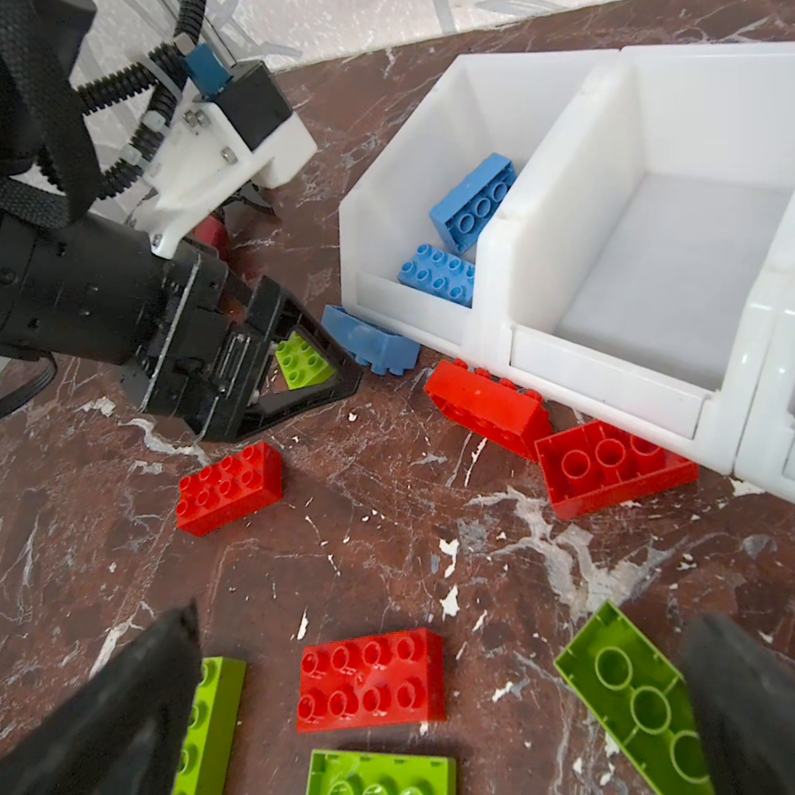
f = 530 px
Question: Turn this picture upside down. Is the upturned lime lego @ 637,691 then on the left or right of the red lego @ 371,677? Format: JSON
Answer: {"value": "left"}

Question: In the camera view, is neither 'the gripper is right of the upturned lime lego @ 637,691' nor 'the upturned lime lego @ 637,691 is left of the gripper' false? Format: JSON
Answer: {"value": "no"}

